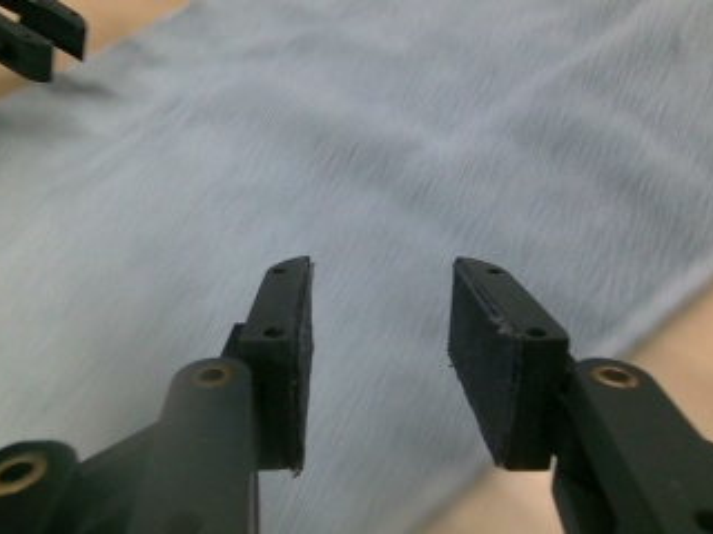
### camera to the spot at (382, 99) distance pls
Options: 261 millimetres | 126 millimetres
261 millimetres

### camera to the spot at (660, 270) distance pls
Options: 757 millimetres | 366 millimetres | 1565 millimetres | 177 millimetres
177 millimetres

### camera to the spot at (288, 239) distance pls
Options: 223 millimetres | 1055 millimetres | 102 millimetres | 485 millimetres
223 millimetres

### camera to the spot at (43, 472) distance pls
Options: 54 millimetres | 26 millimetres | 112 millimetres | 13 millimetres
54 millimetres

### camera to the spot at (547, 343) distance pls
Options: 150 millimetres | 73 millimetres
73 millimetres

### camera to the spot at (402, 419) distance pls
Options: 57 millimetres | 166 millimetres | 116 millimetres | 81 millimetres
166 millimetres

